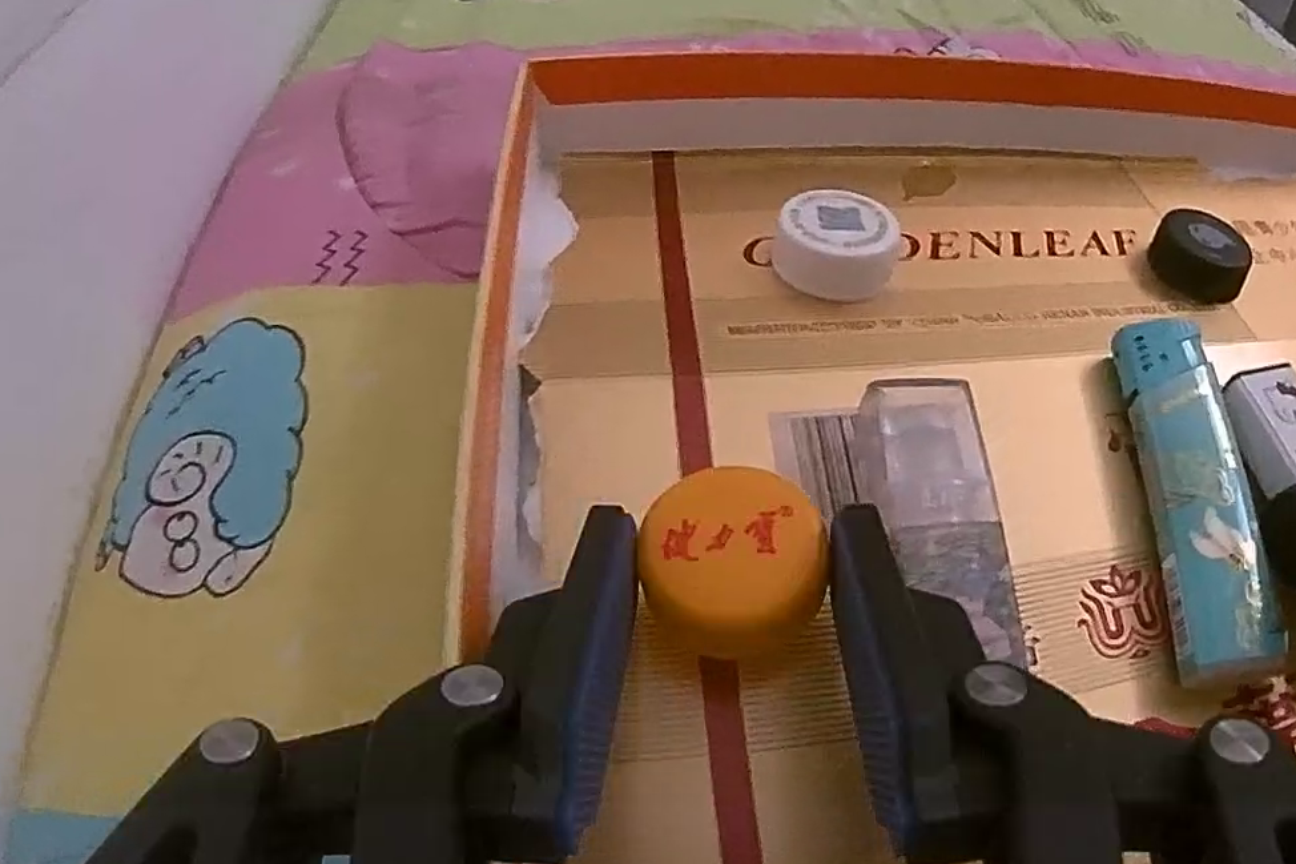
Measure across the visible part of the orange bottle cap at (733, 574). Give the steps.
Actual size ≈ 3.2 cm
Opposite edges: (733, 465), (733, 662)
Apparent size = 662 - 465 = 197 px
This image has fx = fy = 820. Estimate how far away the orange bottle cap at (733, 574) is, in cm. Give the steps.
Distance from the camera = focal length · actual size / apparent size = 820 · 3.2 / 197 = 13.3 cm
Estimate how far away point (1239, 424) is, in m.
0.154
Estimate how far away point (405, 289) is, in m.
0.187
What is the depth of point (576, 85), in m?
0.208
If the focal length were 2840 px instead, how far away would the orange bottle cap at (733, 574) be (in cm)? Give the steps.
Distance from the camera = focal length · actual size / apparent size = 2840 · 3.2 / 197 = 46.1 cm
